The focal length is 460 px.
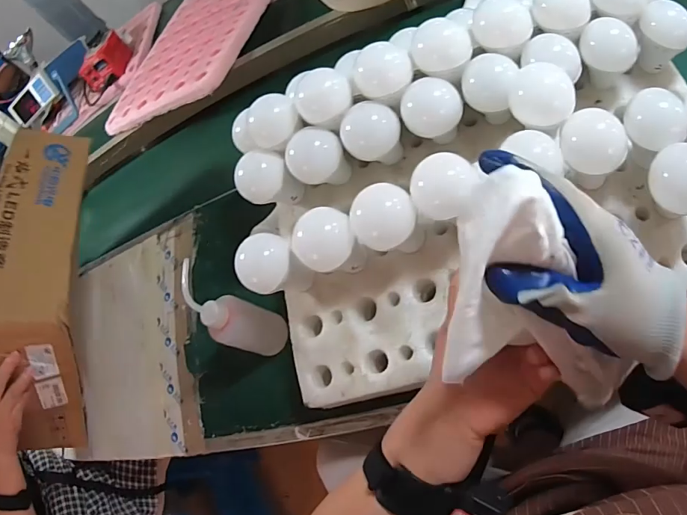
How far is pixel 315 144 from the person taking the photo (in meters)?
0.505

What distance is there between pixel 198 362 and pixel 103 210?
56.4 centimetres

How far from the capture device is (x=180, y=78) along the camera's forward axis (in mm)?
800

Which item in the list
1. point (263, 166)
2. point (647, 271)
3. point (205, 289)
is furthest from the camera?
point (205, 289)

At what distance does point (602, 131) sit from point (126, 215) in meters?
0.982

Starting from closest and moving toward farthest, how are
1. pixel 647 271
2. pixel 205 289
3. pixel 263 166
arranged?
pixel 647 271 → pixel 263 166 → pixel 205 289

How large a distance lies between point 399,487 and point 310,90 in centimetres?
40.0

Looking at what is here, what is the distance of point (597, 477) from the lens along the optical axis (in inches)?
13.16

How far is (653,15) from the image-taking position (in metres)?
0.369

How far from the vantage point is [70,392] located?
56.7 centimetres

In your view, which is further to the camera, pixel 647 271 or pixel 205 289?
pixel 205 289

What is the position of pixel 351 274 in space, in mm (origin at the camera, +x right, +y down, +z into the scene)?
(9, 20, 528)

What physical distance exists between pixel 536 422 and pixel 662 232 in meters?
0.580

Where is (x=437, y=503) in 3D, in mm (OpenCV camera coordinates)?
(60, 180, 295)

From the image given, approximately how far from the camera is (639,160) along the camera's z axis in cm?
41.3

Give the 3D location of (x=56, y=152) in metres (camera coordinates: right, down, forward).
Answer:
(-0.482, -0.157, 0.636)

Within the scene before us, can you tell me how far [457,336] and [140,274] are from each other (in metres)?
0.730

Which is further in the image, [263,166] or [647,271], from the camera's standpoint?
[263,166]

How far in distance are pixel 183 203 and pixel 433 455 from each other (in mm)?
823

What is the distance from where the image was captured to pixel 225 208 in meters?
0.761

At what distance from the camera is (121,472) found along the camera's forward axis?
0.848 meters

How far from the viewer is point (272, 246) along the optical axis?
0.495m
